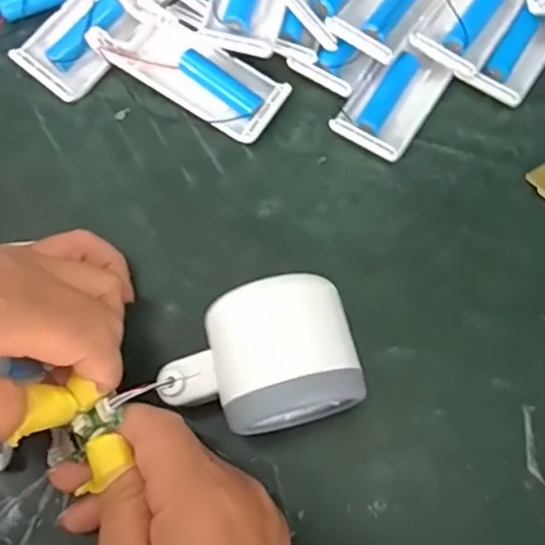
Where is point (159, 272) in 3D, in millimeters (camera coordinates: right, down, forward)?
(-56, 0, 321)

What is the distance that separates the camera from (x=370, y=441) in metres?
0.289

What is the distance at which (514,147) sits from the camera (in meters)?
0.327

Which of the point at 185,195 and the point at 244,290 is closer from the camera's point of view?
the point at 244,290

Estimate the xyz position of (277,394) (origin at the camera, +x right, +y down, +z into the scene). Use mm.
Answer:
(2, 46, 242)

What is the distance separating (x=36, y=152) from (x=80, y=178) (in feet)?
0.094

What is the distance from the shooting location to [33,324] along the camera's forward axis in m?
0.242

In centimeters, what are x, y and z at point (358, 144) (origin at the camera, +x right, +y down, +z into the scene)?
(4.5, -6.7, 32.6)

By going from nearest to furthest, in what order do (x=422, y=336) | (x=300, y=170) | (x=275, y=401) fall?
(x=275, y=401) → (x=422, y=336) → (x=300, y=170)

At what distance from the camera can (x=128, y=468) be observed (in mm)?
251

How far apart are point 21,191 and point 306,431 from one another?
191mm

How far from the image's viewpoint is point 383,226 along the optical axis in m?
0.320

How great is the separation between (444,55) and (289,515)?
24.0 centimetres

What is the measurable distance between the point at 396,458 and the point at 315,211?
127 mm

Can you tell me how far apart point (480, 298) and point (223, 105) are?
16.8 centimetres

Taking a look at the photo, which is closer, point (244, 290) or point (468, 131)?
point (244, 290)

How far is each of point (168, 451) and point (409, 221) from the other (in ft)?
0.533

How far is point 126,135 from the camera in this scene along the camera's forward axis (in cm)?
34.7

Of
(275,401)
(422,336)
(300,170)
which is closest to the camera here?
(275,401)

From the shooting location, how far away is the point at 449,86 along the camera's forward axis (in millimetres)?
338

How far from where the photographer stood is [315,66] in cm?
33.3

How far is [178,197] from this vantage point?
0.334 m

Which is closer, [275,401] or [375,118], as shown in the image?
[275,401]
